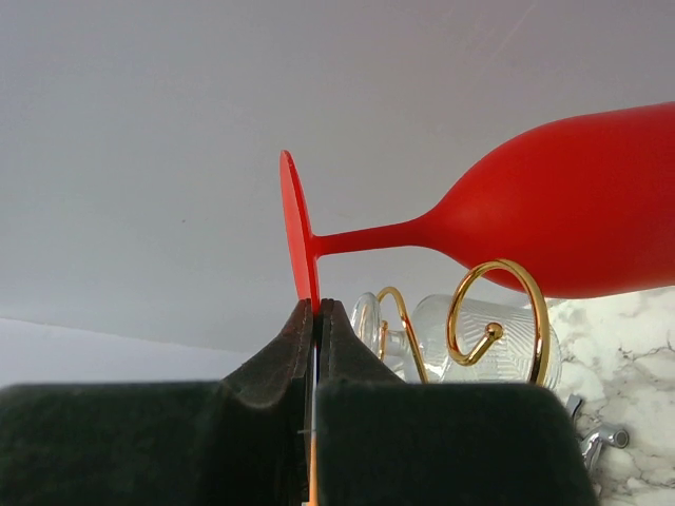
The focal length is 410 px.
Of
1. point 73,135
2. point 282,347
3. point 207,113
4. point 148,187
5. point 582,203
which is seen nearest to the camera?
point 282,347

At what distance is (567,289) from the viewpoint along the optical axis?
14.1 cm

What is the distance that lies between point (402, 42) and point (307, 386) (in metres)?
0.255

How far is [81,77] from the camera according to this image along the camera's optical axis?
0.314 metres

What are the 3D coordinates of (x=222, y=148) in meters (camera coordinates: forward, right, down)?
(0.376, -0.108, -0.098)

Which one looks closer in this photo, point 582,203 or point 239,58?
point 582,203

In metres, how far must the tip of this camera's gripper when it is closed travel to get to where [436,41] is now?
0.207

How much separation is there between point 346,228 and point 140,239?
0.276m

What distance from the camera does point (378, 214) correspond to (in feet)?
1.479

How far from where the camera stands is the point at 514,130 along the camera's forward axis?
1.067 feet

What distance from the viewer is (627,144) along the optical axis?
127mm

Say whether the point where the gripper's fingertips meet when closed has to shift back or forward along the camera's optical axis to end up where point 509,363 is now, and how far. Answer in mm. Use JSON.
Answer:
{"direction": "forward", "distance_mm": 80}

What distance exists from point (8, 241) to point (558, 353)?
75.3 cm

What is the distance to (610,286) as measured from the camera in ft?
0.456

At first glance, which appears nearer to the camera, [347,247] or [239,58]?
[347,247]

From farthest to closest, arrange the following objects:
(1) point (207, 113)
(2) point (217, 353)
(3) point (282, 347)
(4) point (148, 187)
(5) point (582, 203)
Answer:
(2) point (217, 353) → (4) point (148, 187) → (1) point (207, 113) → (5) point (582, 203) → (3) point (282, 347)

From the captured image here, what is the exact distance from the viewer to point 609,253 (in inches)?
5.09

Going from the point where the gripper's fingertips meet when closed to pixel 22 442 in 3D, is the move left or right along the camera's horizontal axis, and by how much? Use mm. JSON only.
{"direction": "left", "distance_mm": 18}

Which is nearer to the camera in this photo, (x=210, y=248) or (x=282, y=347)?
(x=282, y=347)

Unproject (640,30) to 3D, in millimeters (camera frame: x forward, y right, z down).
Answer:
(246, 180, -136)

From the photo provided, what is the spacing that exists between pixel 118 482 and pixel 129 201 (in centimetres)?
49.4

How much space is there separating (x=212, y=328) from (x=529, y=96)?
2.417 ft

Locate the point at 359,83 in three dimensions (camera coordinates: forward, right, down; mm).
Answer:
(300, 13, -125)

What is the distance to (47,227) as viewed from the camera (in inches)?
20.66

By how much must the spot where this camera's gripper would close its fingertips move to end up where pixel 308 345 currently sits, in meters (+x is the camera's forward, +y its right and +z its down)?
(-0.049, -0.002, 0.002)

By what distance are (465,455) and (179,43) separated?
1.058 feet

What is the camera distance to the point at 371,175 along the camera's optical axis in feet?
1.284
